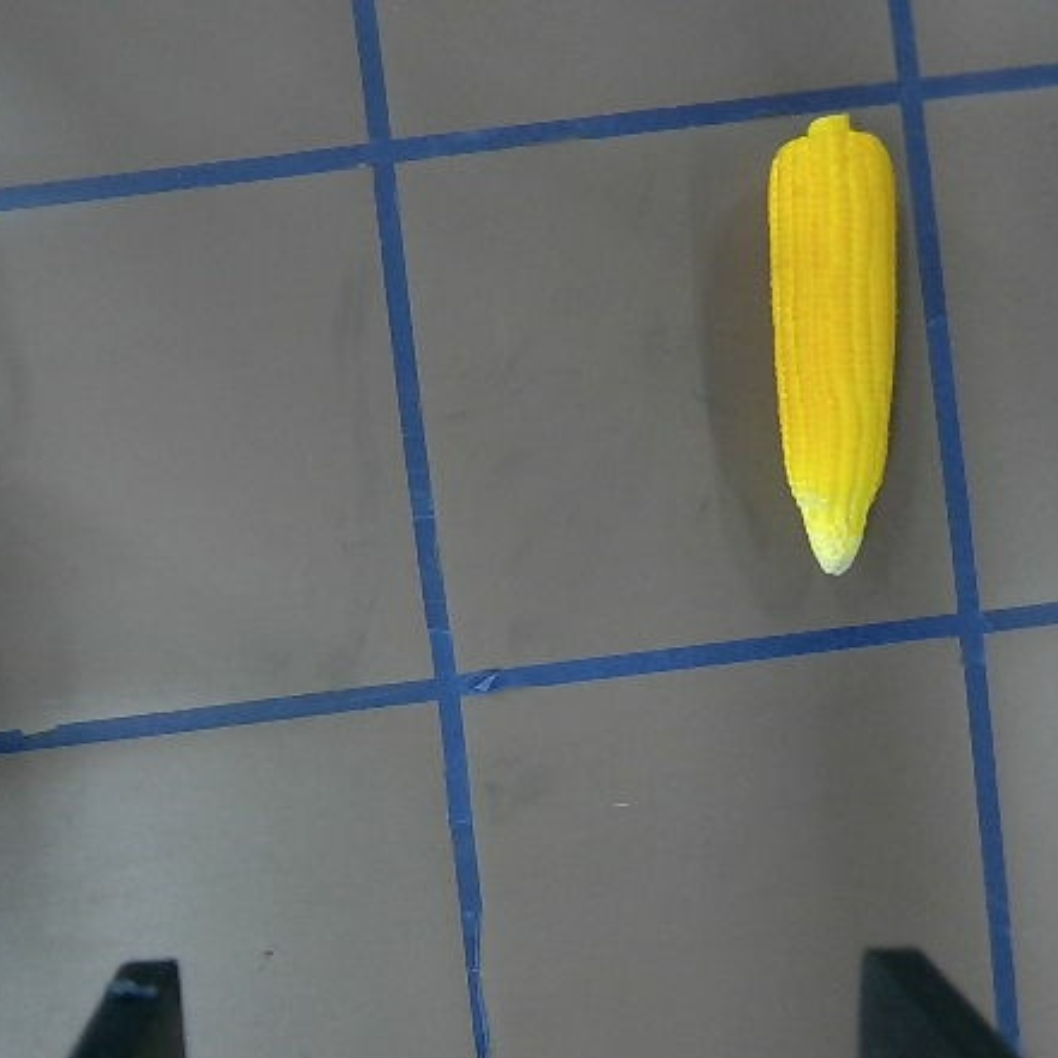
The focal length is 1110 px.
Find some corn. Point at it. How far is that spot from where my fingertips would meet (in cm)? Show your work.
Where the fingertips would meet: at (515, 980), depth ≈ 16.0 cm
Corn: at (828, 349), depth ≈ 45.1 cm
Forward = object depth − fingertip depth = 45.1 − 16.0 = 29.1 cm
Right of the fingertips ≈ 14.9 cm
Down from the fingertips ≈ -15.1 cm
Straight-line distance = √(forward² + right² + down²) = √(29.1² + 14.9² + (-15.1)²) = 36.0 cm
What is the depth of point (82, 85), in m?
0.485
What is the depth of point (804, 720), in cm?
49.9
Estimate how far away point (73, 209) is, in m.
0.487
